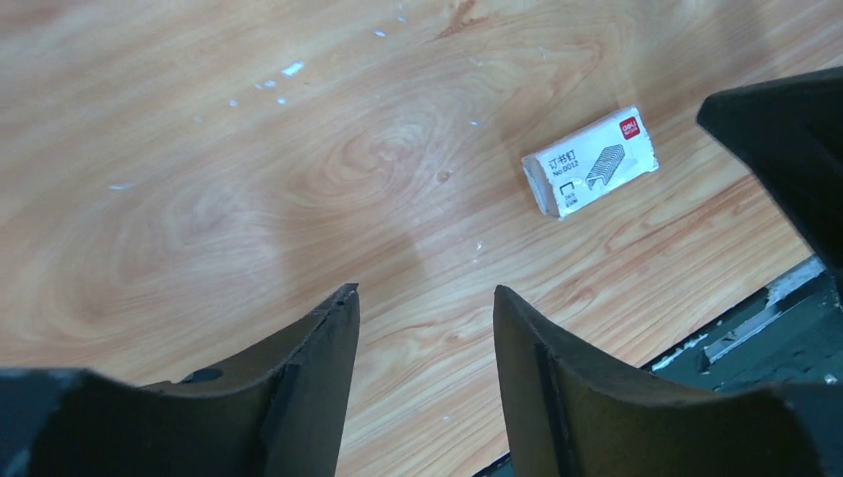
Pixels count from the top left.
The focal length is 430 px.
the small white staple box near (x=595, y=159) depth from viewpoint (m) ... 0.19
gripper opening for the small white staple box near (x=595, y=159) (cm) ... 3
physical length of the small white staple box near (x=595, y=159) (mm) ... 57
